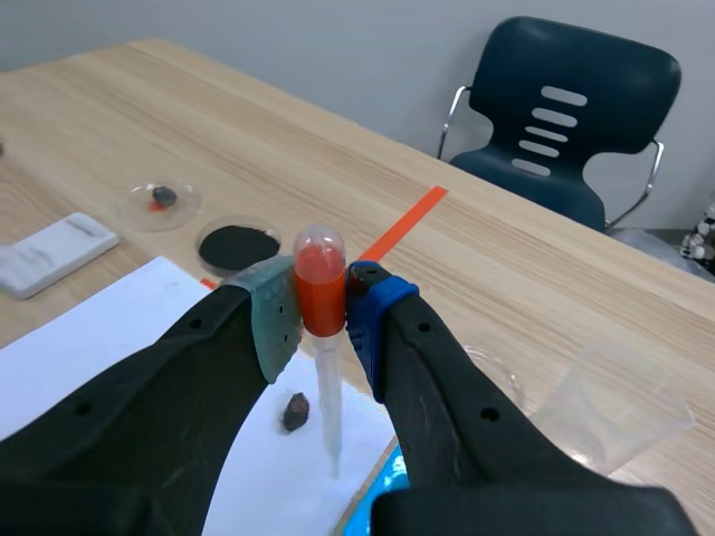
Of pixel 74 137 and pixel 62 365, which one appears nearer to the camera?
pixel 62 365

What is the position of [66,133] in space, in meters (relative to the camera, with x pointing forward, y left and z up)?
(0.586, 0.405, 0.180)

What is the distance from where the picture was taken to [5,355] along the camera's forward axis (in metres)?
0.357

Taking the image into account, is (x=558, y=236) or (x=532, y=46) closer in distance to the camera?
(x=558, y=236)

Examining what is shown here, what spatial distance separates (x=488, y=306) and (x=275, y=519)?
0.288 m

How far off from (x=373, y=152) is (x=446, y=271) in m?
0.246

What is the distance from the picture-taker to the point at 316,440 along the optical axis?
1.127ft

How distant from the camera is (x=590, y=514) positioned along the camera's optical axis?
0.139 feet

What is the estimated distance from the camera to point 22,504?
0.146 ft

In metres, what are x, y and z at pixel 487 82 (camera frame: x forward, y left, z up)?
(1.085, -0.308, 0.459)

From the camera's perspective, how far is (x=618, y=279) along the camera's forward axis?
52.4 centimetres

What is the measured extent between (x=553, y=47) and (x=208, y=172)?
87.3 cm

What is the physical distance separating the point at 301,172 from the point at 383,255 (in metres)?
0.182

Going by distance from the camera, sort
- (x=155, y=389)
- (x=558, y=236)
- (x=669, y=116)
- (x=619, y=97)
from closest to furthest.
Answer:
(x=155, y=389), (x=558, y=236), (x=619, y=97), (x=669, y=116)

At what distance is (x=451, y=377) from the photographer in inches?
2.85

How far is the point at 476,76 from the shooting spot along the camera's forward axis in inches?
42.75

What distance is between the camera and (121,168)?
21.60 inches
